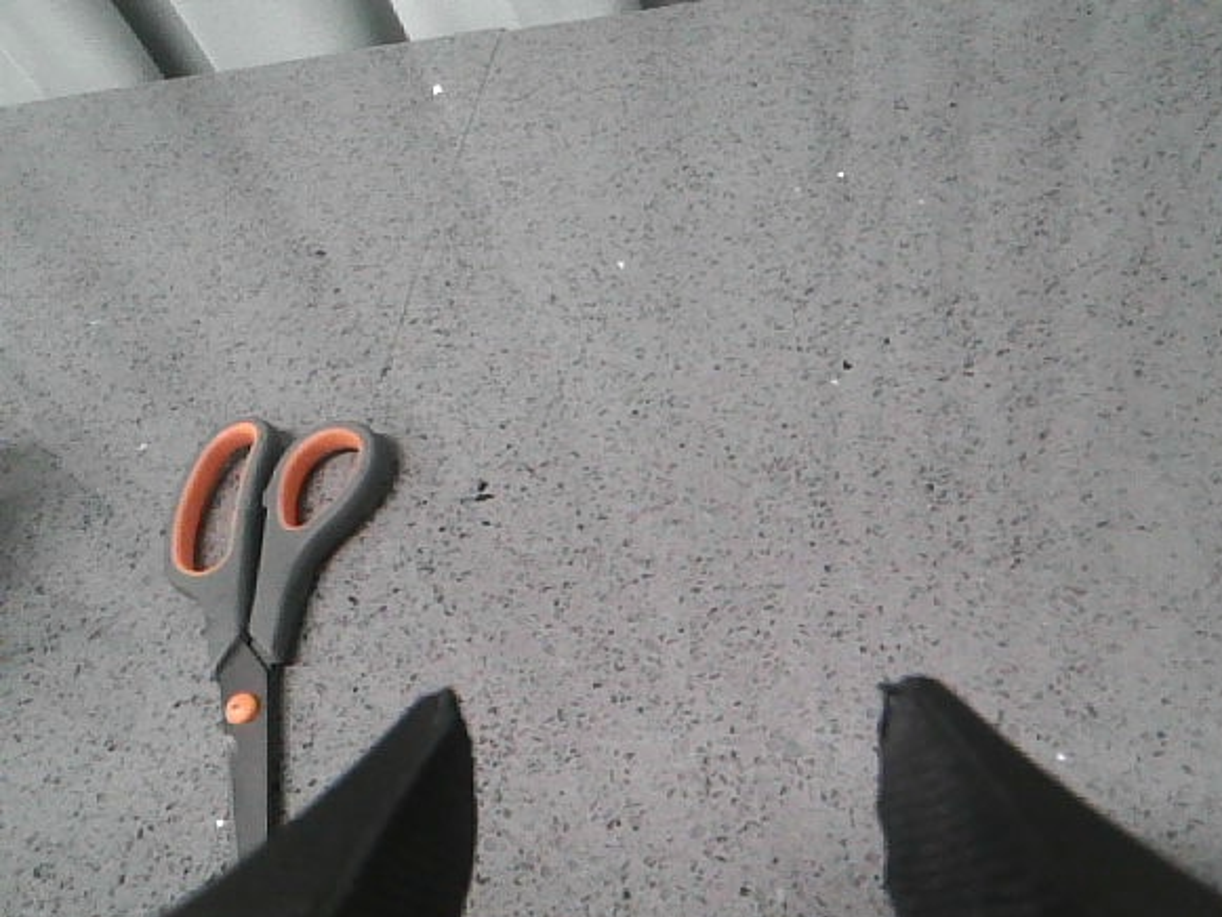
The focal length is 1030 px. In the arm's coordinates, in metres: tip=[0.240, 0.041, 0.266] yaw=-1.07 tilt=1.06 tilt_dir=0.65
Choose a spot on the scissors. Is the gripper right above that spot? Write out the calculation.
Scissors: at (257, 581)
Going straight down, the gripper lands: below the image
Gap right in the image: about -0.178 m
Gap up in the image: about 0.143 m
Image right, in the arm's axes = (cos(yaw), sin(yaw)) = (cos(-1.07), sin(-1.07)) = (0.480, -0.877)
Image up, in the arm's axes = (-sin(yaw), cos(yaw)) = (0.877, 0.480)
Move = gap right * image right + gap up * image up = -0.178 * (0.480, -0.877) + 0.143 * (0.877, 0.480) = (0.040, 0.225) m
Target = tip + move = (0.240, 0.041) + (0.040, 0.225) = (0.280, 0.266) m
Length of the move = sqrt(0.040^2 + 0.225^2) = 0.229 m
Lined up (within 0.02 m)? 0.229 >= 0.02, so no
